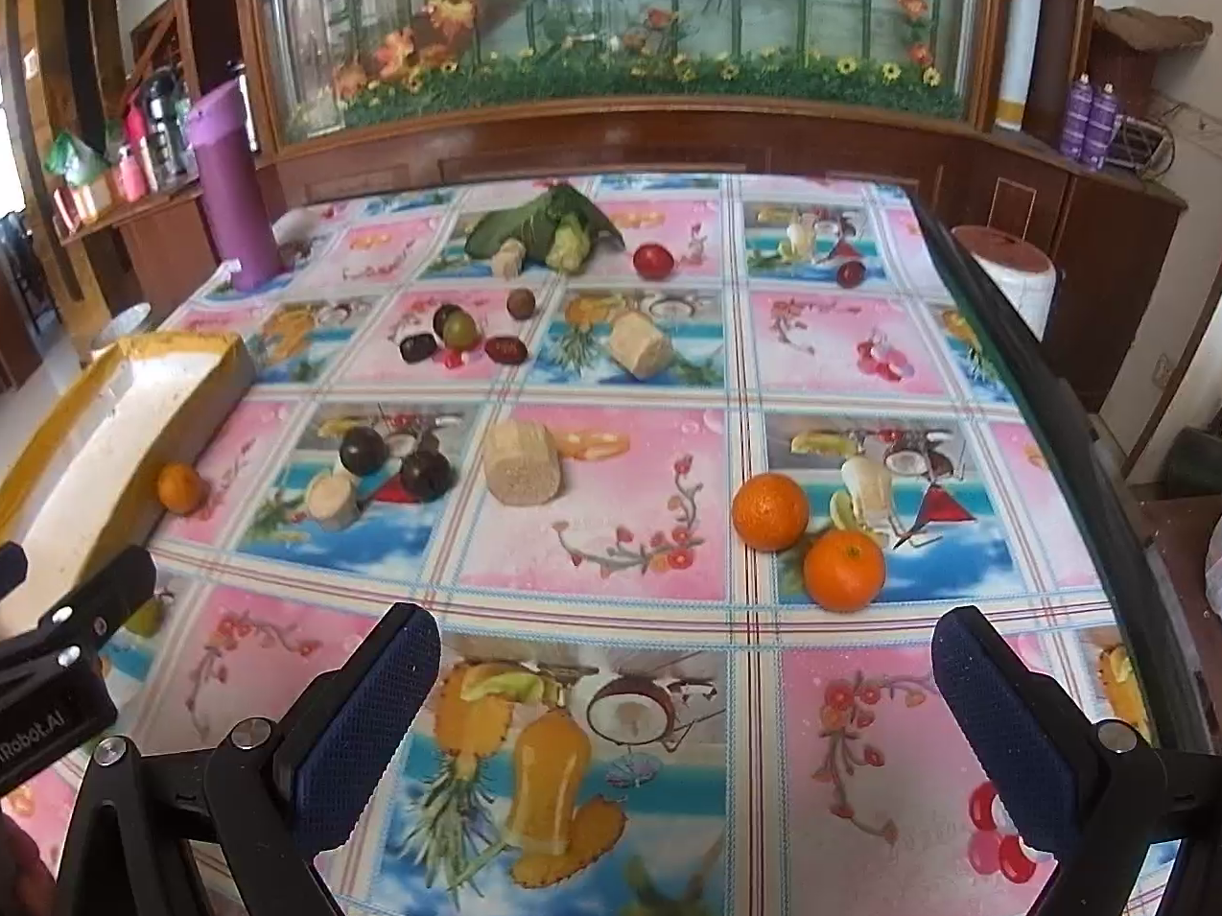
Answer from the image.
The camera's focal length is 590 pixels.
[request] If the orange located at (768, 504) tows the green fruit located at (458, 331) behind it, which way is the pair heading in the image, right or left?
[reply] right
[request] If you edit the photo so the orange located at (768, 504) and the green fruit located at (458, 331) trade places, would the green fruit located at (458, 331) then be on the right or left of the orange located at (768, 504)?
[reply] right
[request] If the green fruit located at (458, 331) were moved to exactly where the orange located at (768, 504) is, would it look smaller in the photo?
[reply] no
